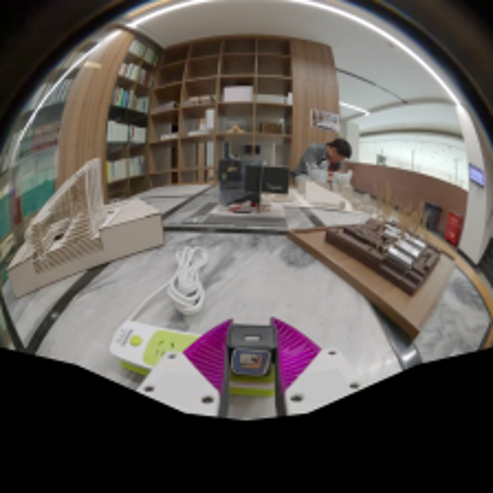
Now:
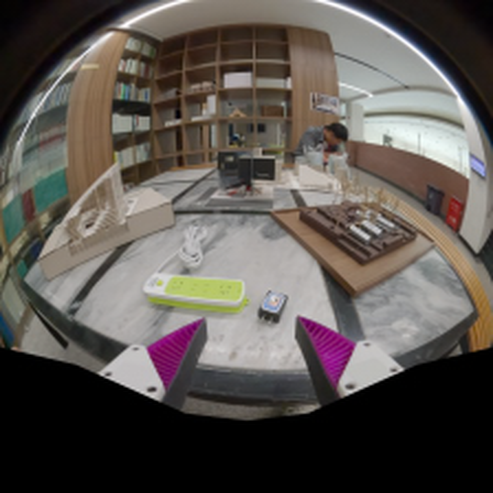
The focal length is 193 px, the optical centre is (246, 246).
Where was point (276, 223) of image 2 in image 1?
[297, 245]
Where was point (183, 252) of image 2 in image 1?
[175, 286]
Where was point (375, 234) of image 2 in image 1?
[414, 256]
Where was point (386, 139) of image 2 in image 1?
[379, 159]
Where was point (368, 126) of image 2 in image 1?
[363, 146]
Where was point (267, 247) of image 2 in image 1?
[295, 279]
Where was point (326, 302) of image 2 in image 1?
[390, 353]
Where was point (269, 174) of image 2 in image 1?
[282, 187]
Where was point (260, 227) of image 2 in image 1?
[279, 251]
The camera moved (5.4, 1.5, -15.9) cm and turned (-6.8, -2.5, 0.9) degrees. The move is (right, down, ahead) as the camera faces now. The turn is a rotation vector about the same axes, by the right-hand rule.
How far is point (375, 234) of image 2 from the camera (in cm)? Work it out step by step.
In image 1: (414, 256)
Lens distortion: too large to triangulate
Estimated depth ≈ 48.0 cm
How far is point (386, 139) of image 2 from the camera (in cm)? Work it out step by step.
In image 1: (379, 159)
Lens distortion: too large to triangulate
Estimated depth ≈ 469.7 cm
